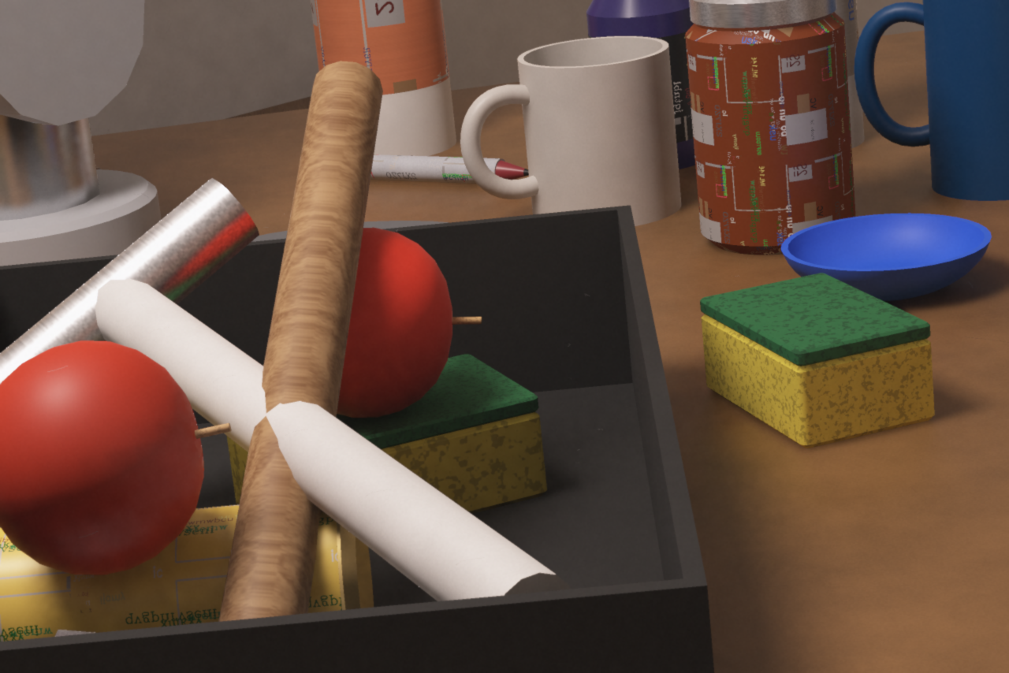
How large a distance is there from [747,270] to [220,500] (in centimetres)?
32.8

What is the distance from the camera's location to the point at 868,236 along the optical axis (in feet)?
3.631

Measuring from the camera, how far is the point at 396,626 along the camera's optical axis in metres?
0.598

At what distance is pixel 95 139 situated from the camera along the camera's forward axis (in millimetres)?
1556

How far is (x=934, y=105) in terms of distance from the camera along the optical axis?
1.205 m

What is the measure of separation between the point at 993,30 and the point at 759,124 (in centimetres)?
13.8

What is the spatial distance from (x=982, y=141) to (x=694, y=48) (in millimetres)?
161

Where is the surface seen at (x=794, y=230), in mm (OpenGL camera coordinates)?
(135, 49, -1133)

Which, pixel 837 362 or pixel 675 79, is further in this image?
pixel 675 79

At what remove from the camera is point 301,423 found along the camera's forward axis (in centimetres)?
72.6

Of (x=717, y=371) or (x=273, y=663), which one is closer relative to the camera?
(x=273, y=663)

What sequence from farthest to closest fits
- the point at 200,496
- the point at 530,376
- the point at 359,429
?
the point at 530,376 > the point at 200,496 > the point at 359,429

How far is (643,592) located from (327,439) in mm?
149

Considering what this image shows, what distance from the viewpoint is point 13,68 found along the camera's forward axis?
1.168 metres

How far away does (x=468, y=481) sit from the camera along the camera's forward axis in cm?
84.9

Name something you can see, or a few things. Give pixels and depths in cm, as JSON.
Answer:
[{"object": "hammer", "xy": [300, 428], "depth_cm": 72.4}, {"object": "jar", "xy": [768, 120], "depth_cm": 111.7}]

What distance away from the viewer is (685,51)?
51.50 inches

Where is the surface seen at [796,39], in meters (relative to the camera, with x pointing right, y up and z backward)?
(0.133, 0.136, -1.107)
